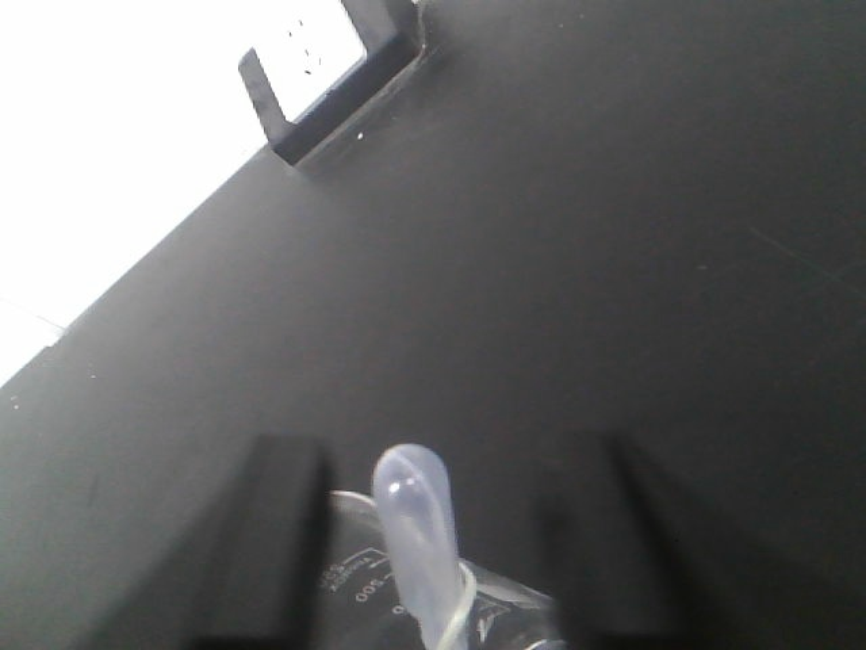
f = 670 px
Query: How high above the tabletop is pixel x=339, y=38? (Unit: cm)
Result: Its height is 4.0 centimetres.
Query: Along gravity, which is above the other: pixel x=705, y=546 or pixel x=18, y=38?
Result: Pixel x=18, y=38 is higher.
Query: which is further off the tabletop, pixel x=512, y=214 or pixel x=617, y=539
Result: Pixel x=617, y=539 is higher.
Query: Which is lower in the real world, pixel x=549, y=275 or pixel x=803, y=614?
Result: Pixel x=549, y=275 is lower.
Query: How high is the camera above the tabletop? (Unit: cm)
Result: The camera is at 17.2 centimetres.
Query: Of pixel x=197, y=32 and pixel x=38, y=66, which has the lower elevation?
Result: Pixel x=197, y=32 is lower.
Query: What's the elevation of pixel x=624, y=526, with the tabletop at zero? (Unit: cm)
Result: Its height is 9.8 centimetres.
